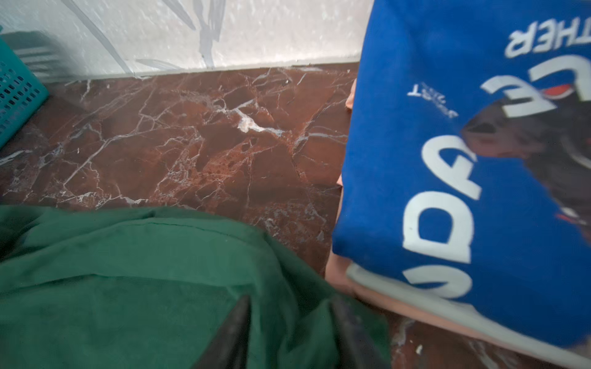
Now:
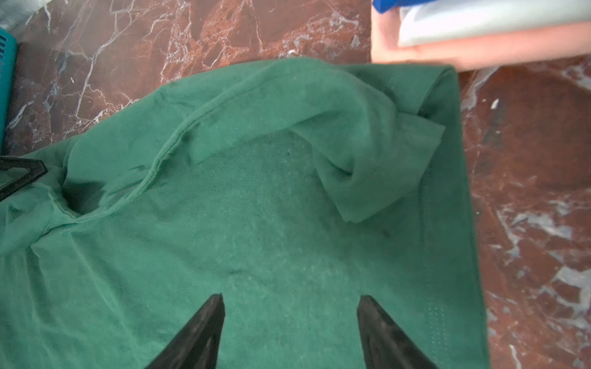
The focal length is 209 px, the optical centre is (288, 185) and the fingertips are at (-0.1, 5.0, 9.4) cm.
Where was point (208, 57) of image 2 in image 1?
[203, 190]
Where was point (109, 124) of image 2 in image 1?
[90, 221]
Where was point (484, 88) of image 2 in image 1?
[411, 329]
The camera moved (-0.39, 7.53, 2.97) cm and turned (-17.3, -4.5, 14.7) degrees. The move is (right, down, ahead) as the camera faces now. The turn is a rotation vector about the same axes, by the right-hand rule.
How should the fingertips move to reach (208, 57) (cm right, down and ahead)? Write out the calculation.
Same point in image 1: (203, 190)
Lens distortion: small, but non-square pixels can throw off triangulation
Estimated depth: about 20.6 cm
Right of the camera: about -7.8 cm
Down from the camera: about -11.9 cm
From the fingertips = (right, down, depth) - fingertips = (-7.8, -11.9, 20.6) - (-0.1, 5.0, 9.4) = (-7.7, -16.9, 11.2) cm
Would the fingertips close on that exact spot? no
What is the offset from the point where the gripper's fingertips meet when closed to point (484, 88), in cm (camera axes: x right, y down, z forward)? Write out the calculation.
Same point in image 1: (411, 329)
Lens distortion: small, but non-square pixels can throw off triangulation
Estimated depth: about 12.3 cm
Right of the camera: about 11.6 cm
Down from the camera: about -5.4 cm
From the fingertips = (right, down, depth) - fingertips = (11.6, -5.4, 12.3) - (-0.1, 5.0, 9.4) = (11.7, -10.4, 2.9) cm
Would the fingertips close on that exact spot? no
